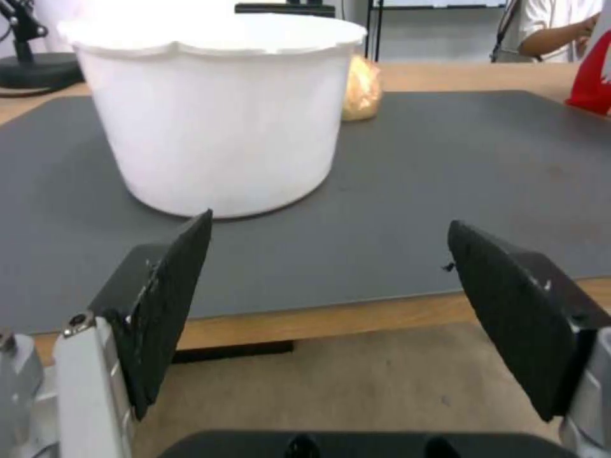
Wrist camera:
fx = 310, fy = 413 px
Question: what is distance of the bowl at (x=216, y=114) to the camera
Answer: The camera is 18.9 cm from the bowl at (x=216, y=114).

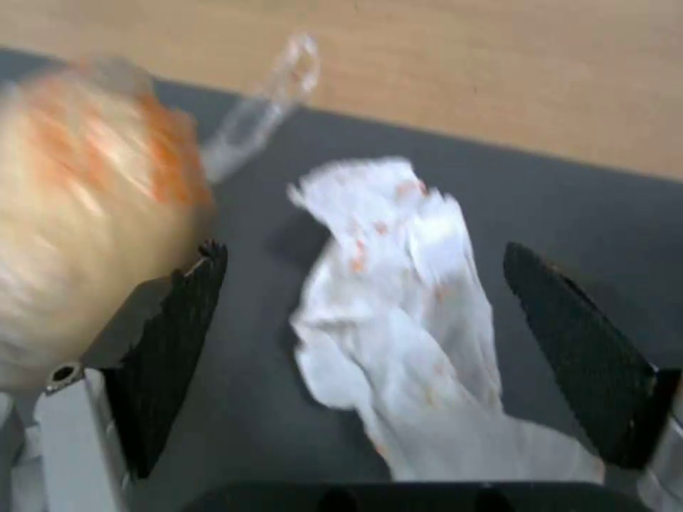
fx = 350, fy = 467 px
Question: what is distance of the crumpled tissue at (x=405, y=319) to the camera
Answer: The camera is 11.4 cm from the crumpled tissue at (x=405, y=319).

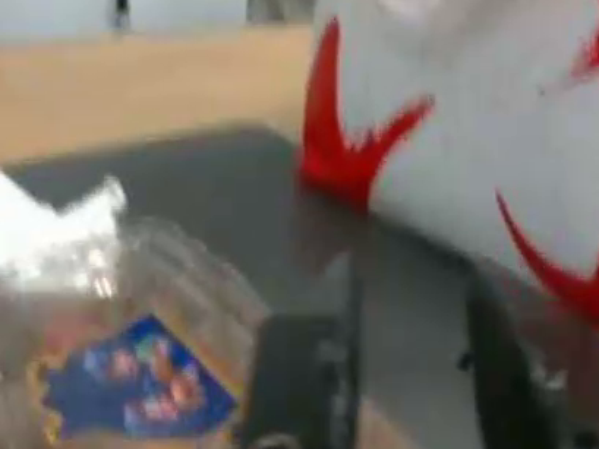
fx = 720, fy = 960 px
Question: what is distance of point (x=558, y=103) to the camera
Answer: The camera is 28.4 cm from point (x=558, y=103).

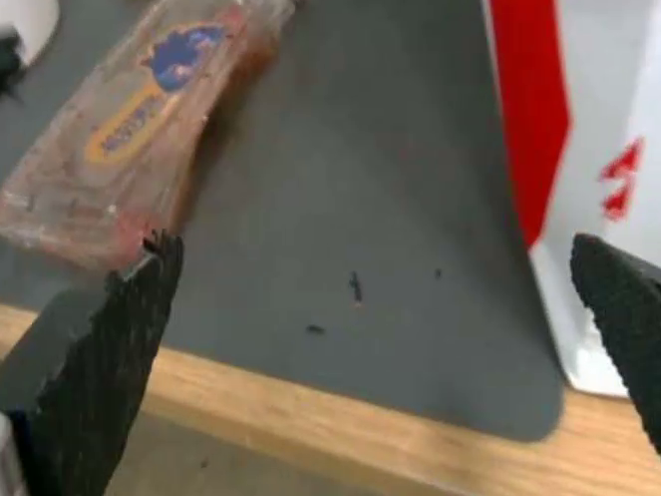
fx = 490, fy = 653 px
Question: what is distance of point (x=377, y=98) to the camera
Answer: The camera is 31.6 cm from point (x=377, y=98).

